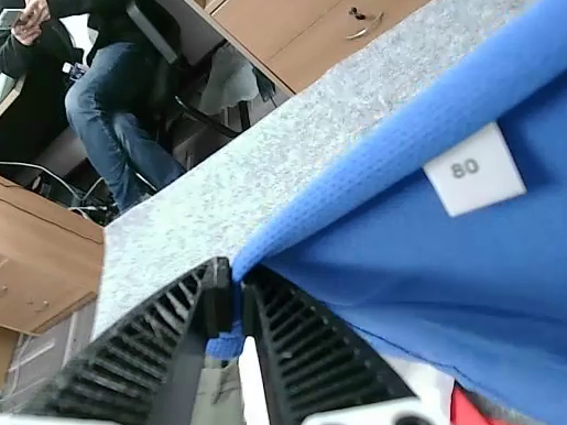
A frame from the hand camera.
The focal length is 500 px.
Is the point at (274, 51) nearer than 60 cm to the camera or not?
[A] Yes [B] No
B
Determine whether the point at (275, 377) is positioned farther from the camera than the point at (192, 285).
[A] No [B] Yes
A
Depth reading at the point at (338, 13)?
[A] 131 cm [B] 67 cm
A
I need to know: is the point at (154, 262) nearer the camera than the point at (329, 333) is?
[A] No [B] Yes
A
The point at (251, 32) is less than 200 cm from camera, true?
[A] No [B] Yes
B
If you stretched a string from the point at (338, 13) straight to the point at (192, 285), how long would it be?
[A] 132 cm [B] 62 cm [C] 282 cm
A
